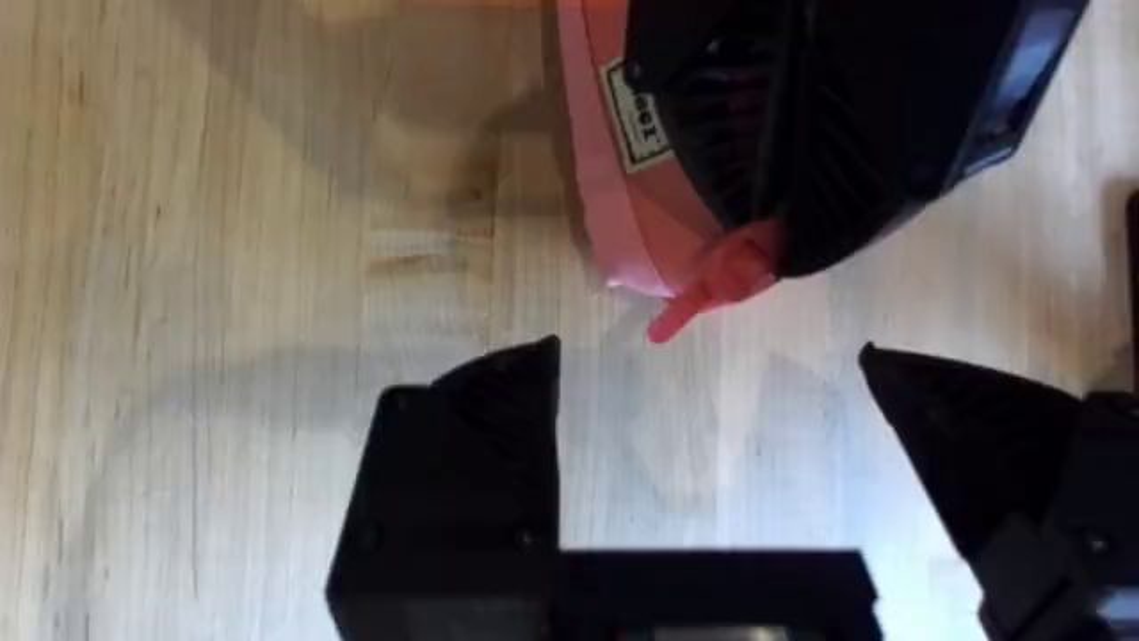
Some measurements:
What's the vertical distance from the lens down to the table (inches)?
Roughly 9.6 inches
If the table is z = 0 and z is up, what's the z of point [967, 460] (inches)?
Roughly 5.1 inches
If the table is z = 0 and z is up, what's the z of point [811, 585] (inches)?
Roughly 6.8 inches
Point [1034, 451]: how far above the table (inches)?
Roughly 5.4 inches
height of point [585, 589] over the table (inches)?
Roughly 6.5 inches
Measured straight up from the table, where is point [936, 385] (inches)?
Roughly 4.5 inches
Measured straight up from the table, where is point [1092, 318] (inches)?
Roughly 0.0 inches
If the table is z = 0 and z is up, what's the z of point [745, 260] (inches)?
Roughly 3.0 inches
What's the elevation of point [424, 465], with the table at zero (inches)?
Roughly 5.3 inches
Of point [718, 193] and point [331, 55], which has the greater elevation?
Point [718, 193]
